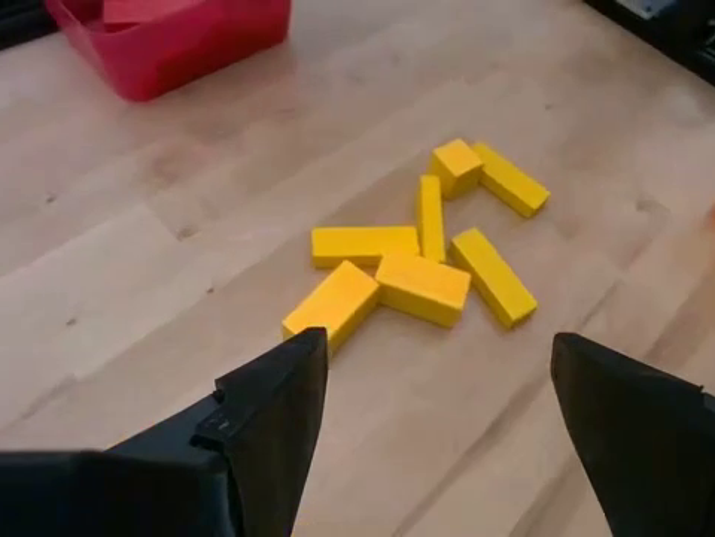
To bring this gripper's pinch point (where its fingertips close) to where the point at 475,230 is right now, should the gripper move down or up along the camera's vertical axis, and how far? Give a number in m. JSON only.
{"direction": "up", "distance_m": 0.048}

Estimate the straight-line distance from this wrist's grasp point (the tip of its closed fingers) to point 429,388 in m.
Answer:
0.207

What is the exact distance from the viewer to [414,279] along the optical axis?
312 millimetres

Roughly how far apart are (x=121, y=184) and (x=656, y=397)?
38.0 centimetres

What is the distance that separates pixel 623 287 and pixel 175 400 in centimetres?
32.5

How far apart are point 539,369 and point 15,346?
1.082 ft

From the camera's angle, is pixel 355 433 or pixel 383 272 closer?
pixel 355 433

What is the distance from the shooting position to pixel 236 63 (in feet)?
1.464

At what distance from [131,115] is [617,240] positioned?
1.337 feet

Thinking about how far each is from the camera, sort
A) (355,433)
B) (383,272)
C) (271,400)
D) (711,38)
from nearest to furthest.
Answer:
(271,400) → (355,433) → (383,272) → (711,38)

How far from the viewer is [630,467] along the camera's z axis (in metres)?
0.073

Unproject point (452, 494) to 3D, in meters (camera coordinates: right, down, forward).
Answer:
(0.055, 0.131, 0.275)

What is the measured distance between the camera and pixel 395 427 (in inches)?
11.51

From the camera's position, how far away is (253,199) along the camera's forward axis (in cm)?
37.2

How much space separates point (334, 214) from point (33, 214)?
8.21 inches

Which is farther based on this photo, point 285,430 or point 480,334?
point 480,334

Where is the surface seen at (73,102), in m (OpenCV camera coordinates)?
(-0.228, -0.134, 0.406)

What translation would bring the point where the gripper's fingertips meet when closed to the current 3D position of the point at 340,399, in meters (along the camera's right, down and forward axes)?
(-0.029, 0.060, 0.191)

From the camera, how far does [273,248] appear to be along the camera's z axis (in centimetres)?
35.0

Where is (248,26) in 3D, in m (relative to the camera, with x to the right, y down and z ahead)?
(-0.094, -0.210, 0.427)

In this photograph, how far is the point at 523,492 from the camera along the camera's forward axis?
10.89 inches

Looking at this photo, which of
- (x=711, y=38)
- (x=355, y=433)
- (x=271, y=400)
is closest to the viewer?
(x=271, y=400)

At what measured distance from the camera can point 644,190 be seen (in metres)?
0.410

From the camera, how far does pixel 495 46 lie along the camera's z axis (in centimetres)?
49.6

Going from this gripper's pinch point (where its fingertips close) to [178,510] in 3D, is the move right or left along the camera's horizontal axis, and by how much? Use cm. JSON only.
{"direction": "left", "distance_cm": 3.7}

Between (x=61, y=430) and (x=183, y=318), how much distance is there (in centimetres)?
8.9
